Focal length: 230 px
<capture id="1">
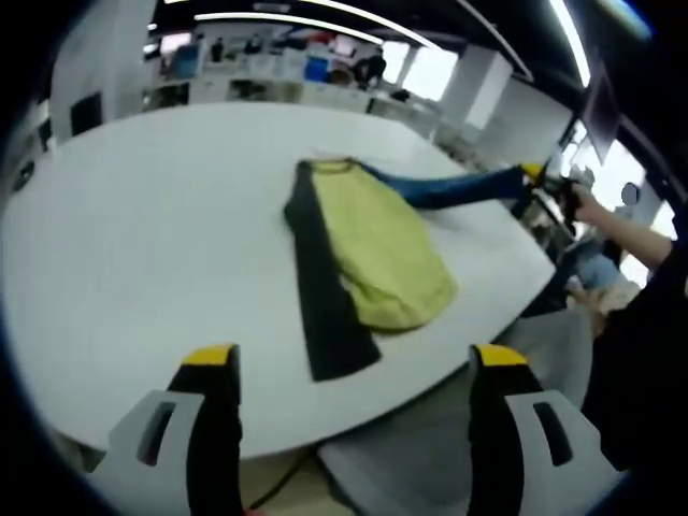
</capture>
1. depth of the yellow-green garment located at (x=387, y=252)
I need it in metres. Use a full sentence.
The picture puts the yellow-green garment located at (x=387, y=252) at a depth of 0.369m.
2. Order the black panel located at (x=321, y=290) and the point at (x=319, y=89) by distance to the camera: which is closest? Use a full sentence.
Out of the black panel located at (x=321, y=290) and the point at (x=319, y=89), closest to the camera is the black panel located at (x=321, y=290).
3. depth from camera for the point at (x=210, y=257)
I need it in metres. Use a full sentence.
The point at (x=210, y=257) lies at roughly 0.272m from the camera.
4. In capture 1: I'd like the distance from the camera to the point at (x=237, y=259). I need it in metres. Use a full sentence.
The point at (x=237, y=259) lies at roughly 0.285m from the camera.
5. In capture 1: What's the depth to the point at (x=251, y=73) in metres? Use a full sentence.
The point at (x=251, y=73) has a depth from the camera of 1.574m.
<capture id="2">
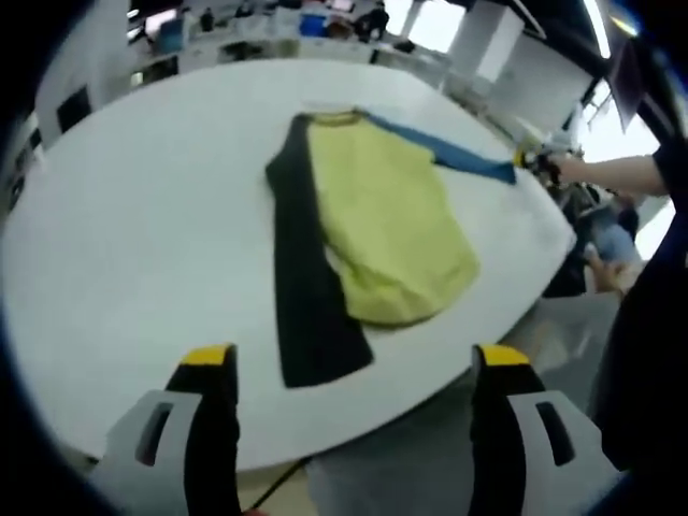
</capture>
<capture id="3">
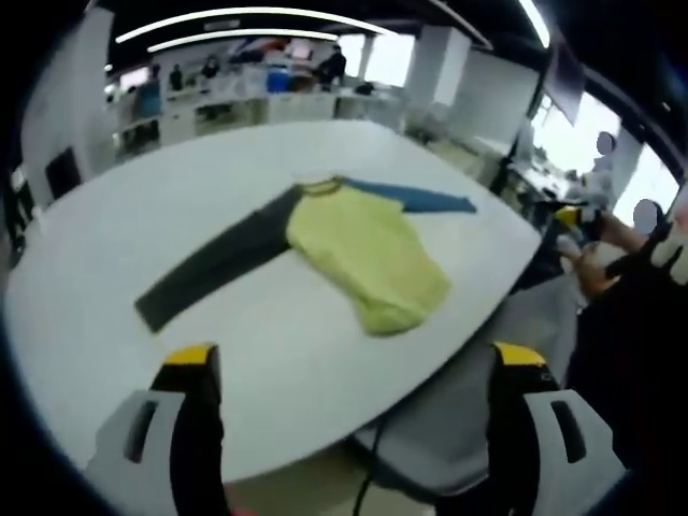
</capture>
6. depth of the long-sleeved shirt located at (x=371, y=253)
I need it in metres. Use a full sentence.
In this image, the depth of the long-sleeved shirt located at (x=371, y=253) is roughly 0.445m.
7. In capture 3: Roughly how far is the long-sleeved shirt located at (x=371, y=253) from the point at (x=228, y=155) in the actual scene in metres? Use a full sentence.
The distance of the long-sleeved shirt located at (x=371, y=253) from the point at (x=228, y=155) is about 0.627m.
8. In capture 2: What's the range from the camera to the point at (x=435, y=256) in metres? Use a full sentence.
Seen from the camera, the point at (x=435, y=256) lies at a depth of 0.273m.
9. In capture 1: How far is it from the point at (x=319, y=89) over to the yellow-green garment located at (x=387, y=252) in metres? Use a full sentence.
The point at (x=319, y=89) and the yellow-green garment located at (x=387, y=252) are 2.344m apart.
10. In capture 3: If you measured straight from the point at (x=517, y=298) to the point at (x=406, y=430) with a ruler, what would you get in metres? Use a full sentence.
The point at (x=406, y=430) lies at a distance from the point at (x=517, y=298) of about 0.363m.
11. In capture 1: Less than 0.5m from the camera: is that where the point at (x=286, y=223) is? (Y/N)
Y.
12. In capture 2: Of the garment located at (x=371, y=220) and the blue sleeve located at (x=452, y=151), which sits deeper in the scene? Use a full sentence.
Of the garment located at (x=371, y=220) and the blue sleeve located at (x=452, y=151), the one with the larger depth is the blue sleeve.
